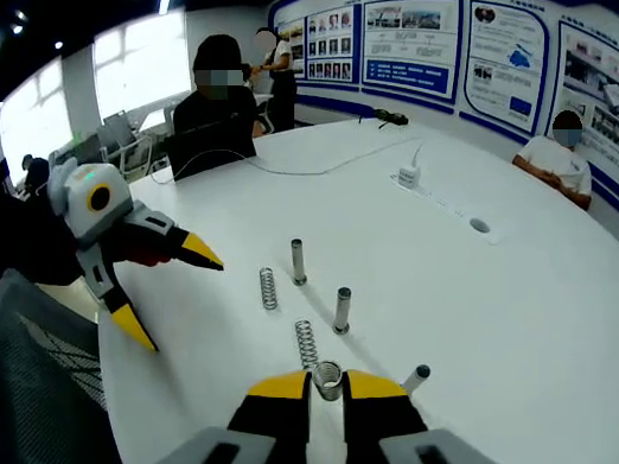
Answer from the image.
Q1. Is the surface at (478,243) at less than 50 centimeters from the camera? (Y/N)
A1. Y.

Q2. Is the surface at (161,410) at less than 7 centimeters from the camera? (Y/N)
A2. N.

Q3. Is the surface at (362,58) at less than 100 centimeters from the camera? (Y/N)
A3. N.

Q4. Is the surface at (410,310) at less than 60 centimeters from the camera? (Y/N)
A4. Y.

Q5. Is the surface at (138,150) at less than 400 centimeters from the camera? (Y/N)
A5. Y.

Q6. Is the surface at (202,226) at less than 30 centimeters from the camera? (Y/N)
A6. N.

